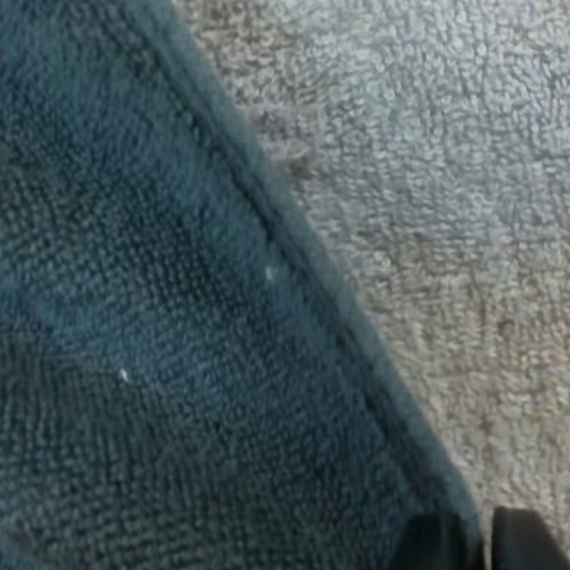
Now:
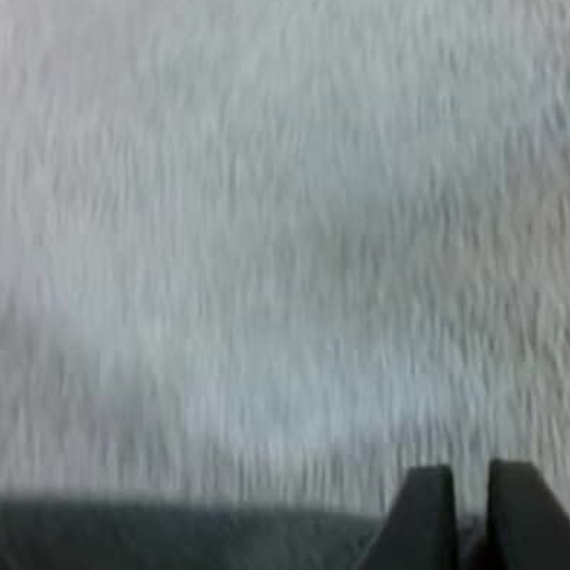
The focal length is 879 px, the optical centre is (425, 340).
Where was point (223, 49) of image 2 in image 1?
out of view
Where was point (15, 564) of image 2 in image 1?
out of view
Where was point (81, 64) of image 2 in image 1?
out of view
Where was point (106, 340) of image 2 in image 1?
out of view
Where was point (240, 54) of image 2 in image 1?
out of view
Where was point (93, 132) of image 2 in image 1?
out of view
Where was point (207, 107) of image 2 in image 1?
out of view
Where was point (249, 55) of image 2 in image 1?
out of view
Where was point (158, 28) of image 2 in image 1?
out of view
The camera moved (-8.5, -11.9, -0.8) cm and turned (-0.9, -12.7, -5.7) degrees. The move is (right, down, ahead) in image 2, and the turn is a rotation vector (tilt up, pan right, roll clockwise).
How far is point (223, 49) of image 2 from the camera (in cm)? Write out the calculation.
Same point in image 1: out of view, so can't triangulate
Estimated depth ≈ 18.7 cm
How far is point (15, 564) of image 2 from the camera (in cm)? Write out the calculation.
Same point in image 1: out of view, so can't triangulate
Estimated depth ≈ 21.2 cm
